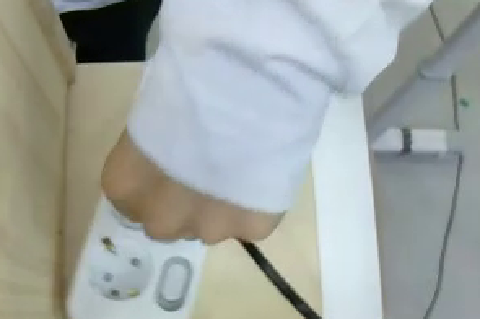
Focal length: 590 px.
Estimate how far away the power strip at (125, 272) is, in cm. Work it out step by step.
Real span ≈ 7.2 cm
Endpoints: (80, 259), (198, 295)
Span in the image = sqrt((198 - 80)^2 + (295 - 259)^2) = 123 px
Distance from the camera = focal length * real span / span in the image = 590 * 7.2 / 123 = 34.5 cm
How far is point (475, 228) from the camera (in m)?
1.372
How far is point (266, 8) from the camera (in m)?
0.242
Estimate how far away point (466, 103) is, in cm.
144.5
